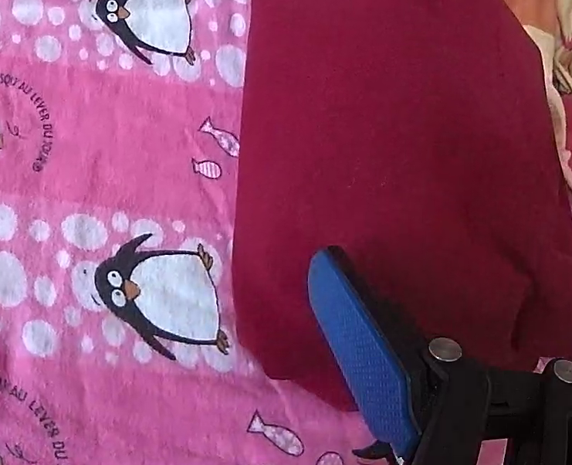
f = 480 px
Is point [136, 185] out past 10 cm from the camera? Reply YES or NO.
YES
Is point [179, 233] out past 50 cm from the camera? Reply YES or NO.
NO
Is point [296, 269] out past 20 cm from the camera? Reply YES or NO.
NO
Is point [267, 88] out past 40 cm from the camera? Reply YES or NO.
NO
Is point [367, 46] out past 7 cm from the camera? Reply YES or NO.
YES
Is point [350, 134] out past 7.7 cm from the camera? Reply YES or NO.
YES
